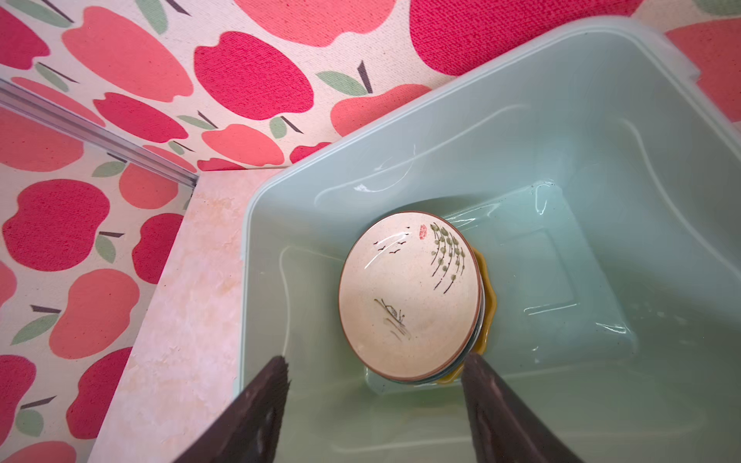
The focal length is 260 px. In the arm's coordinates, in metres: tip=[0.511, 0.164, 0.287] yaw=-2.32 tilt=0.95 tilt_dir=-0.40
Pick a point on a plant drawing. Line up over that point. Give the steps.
Plant drawing: at (440, 251)
Where the gripper would land: (453, 350)
Gap right in the picture ≈ -0.006 m
Gap up in the picture ≈ 0.101 m
Picture right, in the arm's axes = (cos(yaw), sin(yaw)) = (cos(-2.32), sin(-2.32)) = (-0.681, -0.732)
Picture up, in the arm's axes = (-sin(yaw), cos(yaw)) = (0.732, -0.681)
Move = gap right × picture right + gap up × picture up = -0.006 × (-0.681, -0.732) + 0.101 × (0.732, -0.681) = (0.078, -0.064) m
Target = tip + move = (0.511, 0.164) + (0.078, -0.064) = (0.589, 0.100) m
Length of the move = √(0.078² + (-0.064)²) = 0.101 m
Lined up already (within 0.02 m)? 0.101 ≥ 0.02, so no
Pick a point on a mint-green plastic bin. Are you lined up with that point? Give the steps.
Mint-green plastic bin: at (521, 132)
Where the gripper would land: (453, 350)
Gap right in the picture ≈ 0.094 m
Gap up in the picture ≈ 0.186 m
Picture right, in the arm's axes = (cos(yaw), sin(yaw)) = (cos(-2.32), sin(-2.32)) = (-0.681, -0.732)
Picture up, in the arm's axes = (-sin(yaw), cos(yaw)) = (0.732, -0.681)
Move = gap right × picture right + gap up × picture up = 0.094 × (-0.681, -0.732) + 0.186 × (0.732, -0.681) = (0.072, -0.195) m
Target = tip + move = (0.511, 0.164) + (0.072, -0.195) = (0.583, -0.031) m
Length of the move = √(0.072² + (-0.195)²) = 0.208 m
Lined up (within 0.02 m)? 0.208 ≥ 0.02, so no
